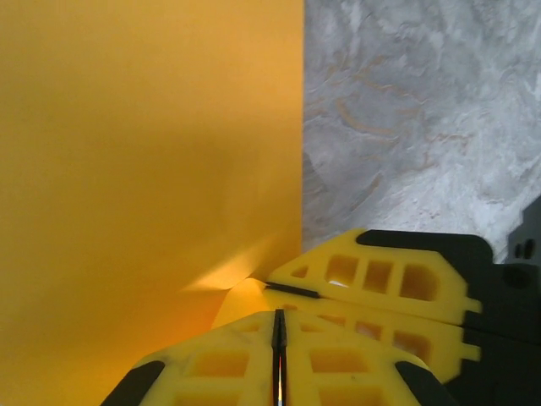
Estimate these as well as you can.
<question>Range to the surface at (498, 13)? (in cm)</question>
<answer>Maybe 17.8 cm.</answer>
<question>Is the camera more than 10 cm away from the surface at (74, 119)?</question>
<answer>No.</answer>
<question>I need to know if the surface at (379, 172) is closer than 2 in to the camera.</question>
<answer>No.</answer>
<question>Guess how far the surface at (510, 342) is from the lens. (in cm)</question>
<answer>It's 8.0 cm away.</answer>
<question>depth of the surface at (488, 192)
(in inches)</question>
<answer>I'd say 11.0 in.</answer>
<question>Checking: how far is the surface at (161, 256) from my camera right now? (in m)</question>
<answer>It's roughly 0.091 m from the lens.</answer>
